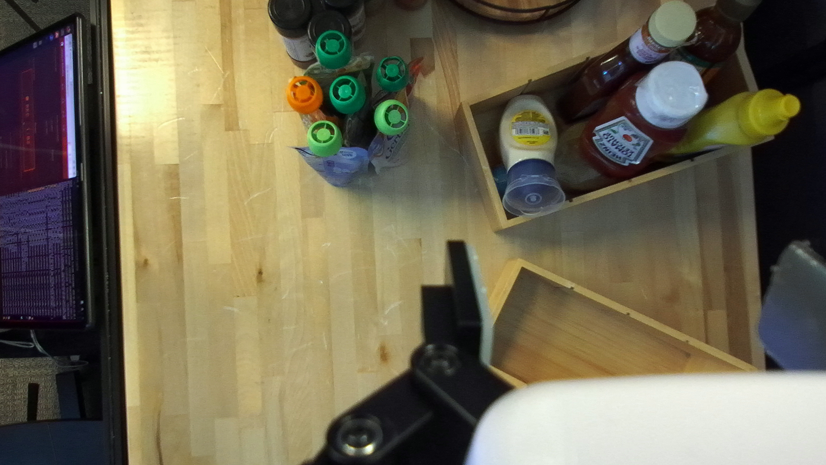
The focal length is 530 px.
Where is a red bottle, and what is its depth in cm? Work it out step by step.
Pixel: (620, 140)
Endpoints: (617, 92), (672, 147)
Apparent size = √((672 - 617)² + (147 - 92)²) = 78 px
True size ≈ 7.1 cm
Distance = focal length × true size / apparent size = 530 × 7.1 / 78 = 48.2 cm
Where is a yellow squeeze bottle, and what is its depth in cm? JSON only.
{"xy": [738, 119], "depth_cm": 47.6}
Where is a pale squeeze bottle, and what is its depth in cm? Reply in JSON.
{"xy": [528, 134], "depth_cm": 57.1}
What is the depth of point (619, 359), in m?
0.63
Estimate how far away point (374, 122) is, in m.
0.50
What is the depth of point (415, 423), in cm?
9.8
